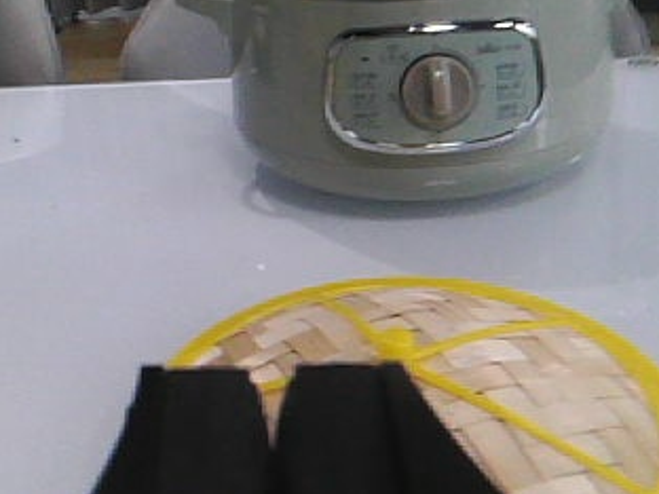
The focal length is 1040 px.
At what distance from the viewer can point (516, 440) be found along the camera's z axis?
0.383m

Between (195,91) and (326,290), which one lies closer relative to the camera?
(326,290)

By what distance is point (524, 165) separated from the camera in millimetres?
600

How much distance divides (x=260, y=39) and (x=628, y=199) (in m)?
0.238

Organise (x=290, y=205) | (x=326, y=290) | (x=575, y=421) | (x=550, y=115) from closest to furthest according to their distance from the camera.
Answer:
1. (x=575, y=421)
2. (x=326, y=290)
3. (x=550, y=115)
4. (x=290, y=205)

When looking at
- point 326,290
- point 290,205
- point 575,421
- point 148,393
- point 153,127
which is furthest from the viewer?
point 153,127

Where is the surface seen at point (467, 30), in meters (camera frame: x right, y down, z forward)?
(0.074, -0.116, 0.555)

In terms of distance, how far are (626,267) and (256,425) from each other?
484mm

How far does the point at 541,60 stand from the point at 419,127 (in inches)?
3.06

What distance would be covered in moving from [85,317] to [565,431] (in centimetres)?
25.9

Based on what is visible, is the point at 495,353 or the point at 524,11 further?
the point at 524,11

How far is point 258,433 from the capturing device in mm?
102

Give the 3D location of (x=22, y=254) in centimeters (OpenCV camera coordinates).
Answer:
(-18.1, 0.5, 60.6)

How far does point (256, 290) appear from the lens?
0.555 meters

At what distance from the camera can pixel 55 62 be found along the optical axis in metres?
0.924

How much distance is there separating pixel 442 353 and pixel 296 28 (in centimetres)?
23.6

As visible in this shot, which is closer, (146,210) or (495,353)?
(495,353)

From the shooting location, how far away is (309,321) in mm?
466

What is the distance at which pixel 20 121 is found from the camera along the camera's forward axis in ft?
2.674

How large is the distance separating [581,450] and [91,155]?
46.4cm

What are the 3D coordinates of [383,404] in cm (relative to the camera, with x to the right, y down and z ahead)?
(0.5, 1.6, 10.9)

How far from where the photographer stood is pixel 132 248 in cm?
60.7

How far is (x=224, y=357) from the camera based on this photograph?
1.489 feet
